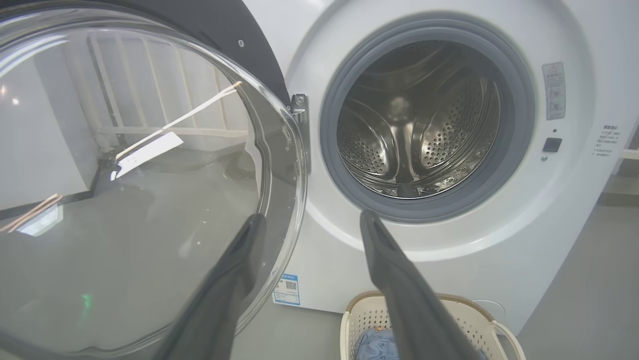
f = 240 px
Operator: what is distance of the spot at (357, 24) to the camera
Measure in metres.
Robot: 0.346 metres.
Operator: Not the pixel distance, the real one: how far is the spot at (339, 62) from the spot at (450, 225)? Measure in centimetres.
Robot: 34.6 centimetres.
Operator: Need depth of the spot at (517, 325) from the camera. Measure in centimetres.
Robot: 51.7 centimetres.
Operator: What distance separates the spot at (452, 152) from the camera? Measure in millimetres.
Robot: 719 millimetres.
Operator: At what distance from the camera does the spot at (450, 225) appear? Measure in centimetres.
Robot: 45.7 centimetres.
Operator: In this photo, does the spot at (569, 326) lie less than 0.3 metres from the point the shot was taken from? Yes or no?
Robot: No.
